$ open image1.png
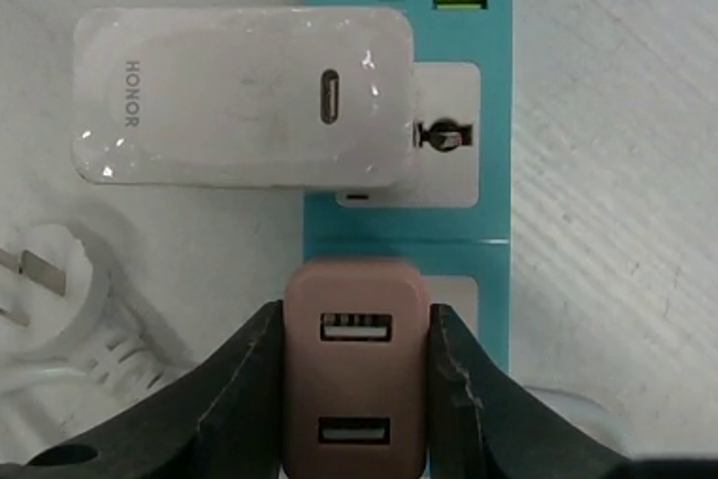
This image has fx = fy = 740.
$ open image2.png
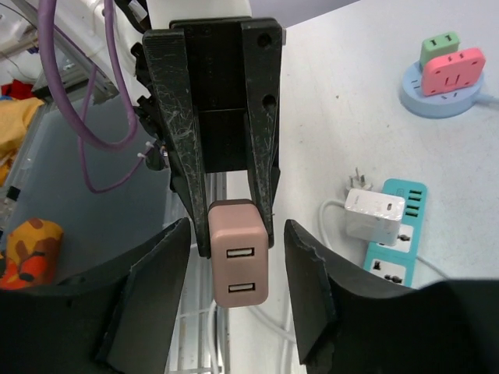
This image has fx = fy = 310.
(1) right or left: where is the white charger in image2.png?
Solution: right
